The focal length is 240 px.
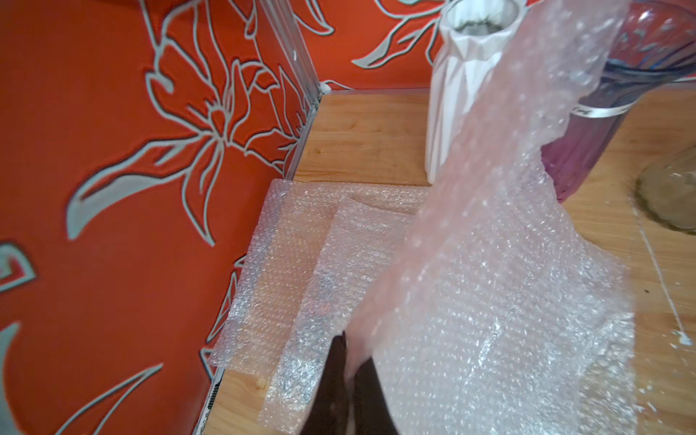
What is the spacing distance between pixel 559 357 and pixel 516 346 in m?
0.068

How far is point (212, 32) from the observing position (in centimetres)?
35.0

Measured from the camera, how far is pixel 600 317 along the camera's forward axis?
0.280 metres

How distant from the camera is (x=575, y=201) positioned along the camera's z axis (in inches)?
13.94

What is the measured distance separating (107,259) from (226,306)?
19.3 centimetres

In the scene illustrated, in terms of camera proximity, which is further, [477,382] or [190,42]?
[190,42]

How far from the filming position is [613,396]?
263 millimetres

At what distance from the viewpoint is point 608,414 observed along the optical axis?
0.847ft

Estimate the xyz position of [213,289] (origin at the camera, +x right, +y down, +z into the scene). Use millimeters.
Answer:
(-224, 119, 394)

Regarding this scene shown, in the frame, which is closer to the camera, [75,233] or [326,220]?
[75,233]

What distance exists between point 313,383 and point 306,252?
17.8 centimetres

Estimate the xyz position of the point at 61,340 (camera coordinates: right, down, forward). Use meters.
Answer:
(-0.281, 0.118, 0.236)

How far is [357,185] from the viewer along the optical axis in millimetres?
449

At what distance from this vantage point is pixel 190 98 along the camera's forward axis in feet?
1.080

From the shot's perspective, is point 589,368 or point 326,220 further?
point 326,220

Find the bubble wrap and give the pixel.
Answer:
(470, 282)

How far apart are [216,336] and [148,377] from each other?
3.86 inches

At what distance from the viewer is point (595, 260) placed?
0.300 metres

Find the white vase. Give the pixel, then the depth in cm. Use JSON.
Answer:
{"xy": [456, 94], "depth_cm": 24.9}
